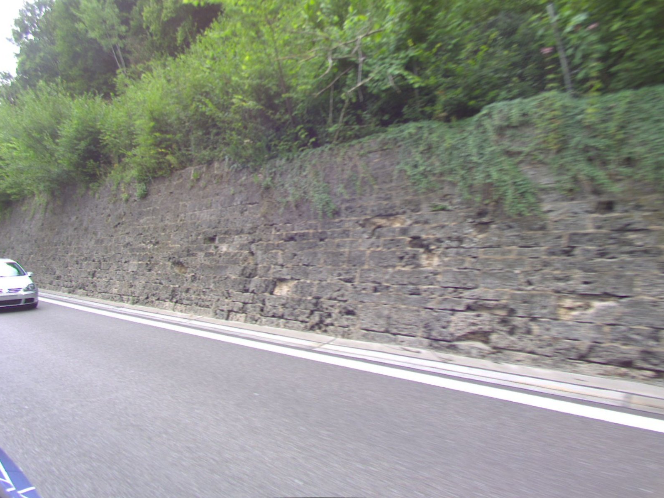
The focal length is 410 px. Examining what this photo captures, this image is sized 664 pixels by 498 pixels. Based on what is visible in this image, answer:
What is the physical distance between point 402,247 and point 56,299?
12875mm

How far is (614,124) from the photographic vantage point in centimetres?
505

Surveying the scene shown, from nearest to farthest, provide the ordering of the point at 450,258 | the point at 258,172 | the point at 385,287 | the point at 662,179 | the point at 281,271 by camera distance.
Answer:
the point at 662,179 → the point at 450,258 → the point at 385,287 → the point at 281,271 → the point at 258,172

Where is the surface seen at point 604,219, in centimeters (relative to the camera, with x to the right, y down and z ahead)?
(318, -34, 493)

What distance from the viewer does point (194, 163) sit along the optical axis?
1155 cm

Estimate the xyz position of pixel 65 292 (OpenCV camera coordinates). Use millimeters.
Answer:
(-10243, 1635, 15651)

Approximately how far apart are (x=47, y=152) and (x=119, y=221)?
31.7 feet

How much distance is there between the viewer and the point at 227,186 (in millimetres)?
10205

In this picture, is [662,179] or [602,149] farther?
[602,149]

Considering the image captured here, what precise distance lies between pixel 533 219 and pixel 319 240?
142 inches

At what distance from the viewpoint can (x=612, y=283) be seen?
4.78 metres

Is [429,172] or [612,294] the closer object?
[612,294]

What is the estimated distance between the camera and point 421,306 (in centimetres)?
612

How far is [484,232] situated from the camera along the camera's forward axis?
5830 mm

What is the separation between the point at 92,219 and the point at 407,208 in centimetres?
1385

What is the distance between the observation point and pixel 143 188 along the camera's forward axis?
1314 cm

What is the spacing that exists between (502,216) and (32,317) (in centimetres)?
1065

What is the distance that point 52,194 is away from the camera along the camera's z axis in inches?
797

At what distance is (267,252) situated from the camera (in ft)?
28.1

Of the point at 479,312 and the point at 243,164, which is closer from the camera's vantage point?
the point at 479,312

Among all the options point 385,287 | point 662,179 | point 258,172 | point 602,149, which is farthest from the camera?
point 258,172

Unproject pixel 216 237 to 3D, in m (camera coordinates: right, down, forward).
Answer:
(-2.79, -0.28, 9.91)

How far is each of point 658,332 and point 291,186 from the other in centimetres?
621
